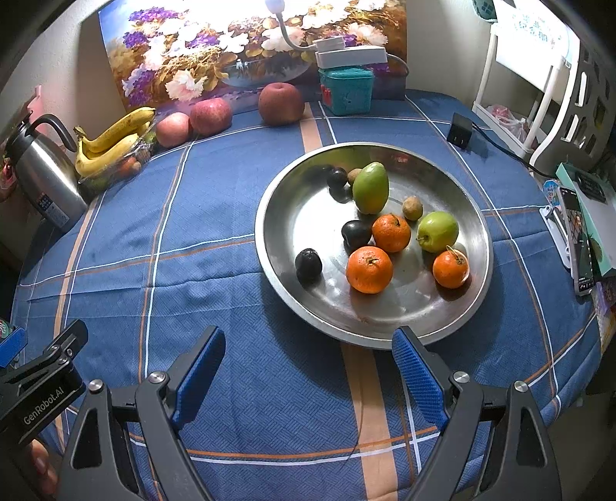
real distance the steel dish located at (x=285, y=269) to the smooth green apple located at (x=437, y=231): 14.3 cm.
further back: the spot at pixel (x=322, y=362) or the oval green mango located at (x=370, y=187): The oval green mango located at (x=370, y=187).
more distant of the spot at pixel (x=176, y=209) / the smooth green apple located at (x=437, y=231): The spot at pixel (x=176, y=209).
depth of the steel dish located at (x=285, y=269): 20.4 cm.
the spot at pixel (x=289, y=121) depth value: 33.2 cm.
the spot at pixel (x=383, y=170) camera range: 21.0 cm.
the spot at pixel (x=279, y=132) range from camera: 33.1 cm.
real distance the oval green mango located at (x=370, y=187) to the spot at pixel (x=315, y=387): 18.6 cm.
